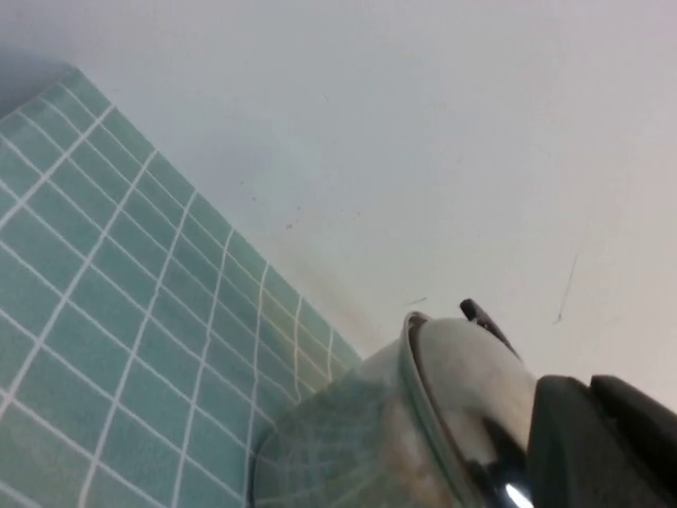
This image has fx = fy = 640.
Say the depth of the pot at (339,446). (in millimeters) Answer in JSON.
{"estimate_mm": 339}
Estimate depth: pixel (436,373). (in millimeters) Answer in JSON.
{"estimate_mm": 329}
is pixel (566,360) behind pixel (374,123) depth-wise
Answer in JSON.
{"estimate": true}
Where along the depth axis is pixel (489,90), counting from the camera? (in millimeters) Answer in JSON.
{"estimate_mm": 544}
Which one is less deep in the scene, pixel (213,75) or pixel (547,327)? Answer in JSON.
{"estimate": "pixel (213,75)"}
